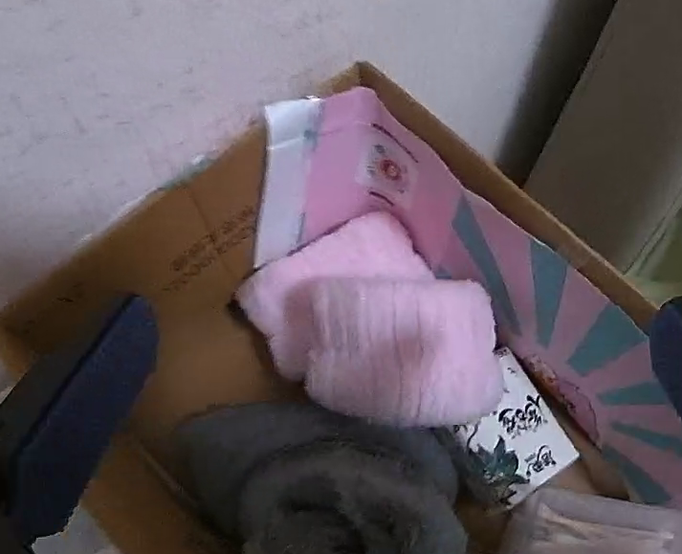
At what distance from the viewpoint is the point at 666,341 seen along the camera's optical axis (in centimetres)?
9.4

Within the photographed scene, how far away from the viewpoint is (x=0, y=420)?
0.241 ft

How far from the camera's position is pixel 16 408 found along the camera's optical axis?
77 millimetres

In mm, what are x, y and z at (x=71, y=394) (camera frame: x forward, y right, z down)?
(83, -42, 20)

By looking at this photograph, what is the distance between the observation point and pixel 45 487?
0.073 m

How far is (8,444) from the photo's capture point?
0.227ft

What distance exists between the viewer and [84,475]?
8.6cm

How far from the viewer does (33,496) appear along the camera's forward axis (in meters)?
0.069

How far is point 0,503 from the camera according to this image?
6.3cm

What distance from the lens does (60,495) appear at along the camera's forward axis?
7.7 cm
